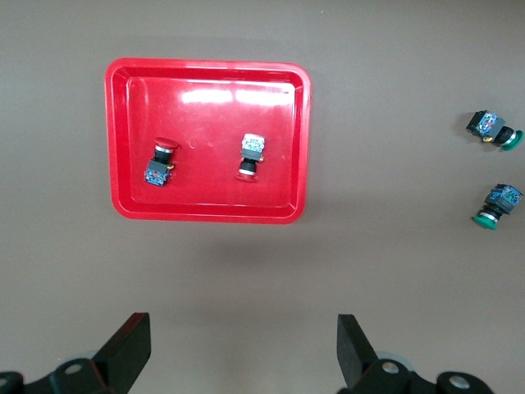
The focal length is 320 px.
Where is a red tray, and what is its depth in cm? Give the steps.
Pixel: (206, 189)
Endpoints: (107, 138), (307, 144)
Apparent size = sqrt((307 - 107)**2 + (144 - 138)**2) = 200 px
Physical size ~ 32.9 cm
Depth = focal length * physical size / apparent size = 320 * 32.9 / 200 = 52.6 cm
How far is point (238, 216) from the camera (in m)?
0.55
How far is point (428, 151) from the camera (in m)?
0.56
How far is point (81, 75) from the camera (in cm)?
52.7
